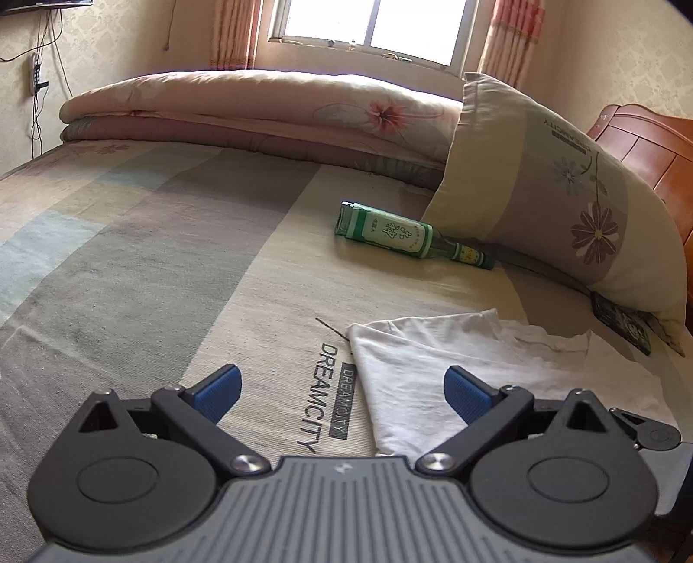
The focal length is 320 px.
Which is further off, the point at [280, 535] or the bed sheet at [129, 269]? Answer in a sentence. That's the bed sheet at [129, 269].
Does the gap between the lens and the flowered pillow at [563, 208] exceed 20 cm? Yes
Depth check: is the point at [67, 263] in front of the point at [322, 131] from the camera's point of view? Yes
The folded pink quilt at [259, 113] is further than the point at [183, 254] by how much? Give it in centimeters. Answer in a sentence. The folded pink quilt at [259, 113] is farther by 27.2 cm.
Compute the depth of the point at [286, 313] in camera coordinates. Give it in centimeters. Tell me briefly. 30.1 cm.
